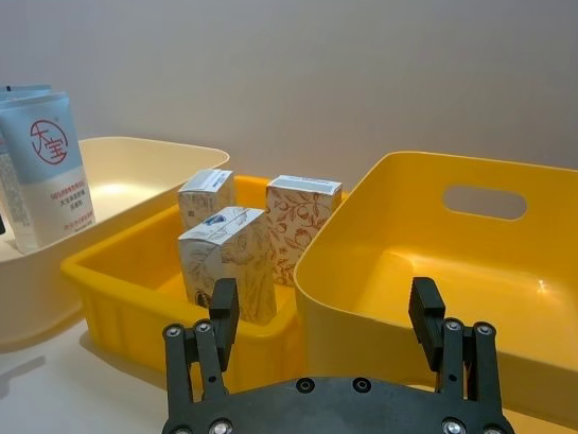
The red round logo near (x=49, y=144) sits 35 centimeters from the camera.
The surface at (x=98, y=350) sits 33 centimeters from the camera.
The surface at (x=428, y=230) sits 45 centimeters from the camera.
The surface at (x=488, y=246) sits 43 centimeters from the camera.
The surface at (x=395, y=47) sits 44 centimeters from the camera.
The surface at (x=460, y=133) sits 45 centimeters from the camera.
